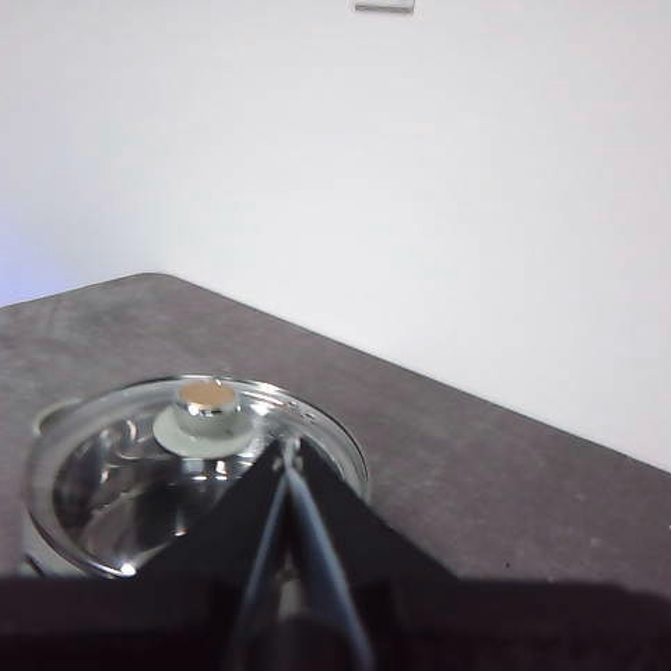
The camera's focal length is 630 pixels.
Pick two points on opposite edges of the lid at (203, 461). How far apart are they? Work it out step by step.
Physical size ≈ 24.2 cm
Edges: (24, 507), (341, 426)
Apparent size = √((341 - 24)² + (507 - 426)²) = 327 px
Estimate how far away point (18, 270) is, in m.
1.43
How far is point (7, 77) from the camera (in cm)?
123.0
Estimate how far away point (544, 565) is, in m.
0.58
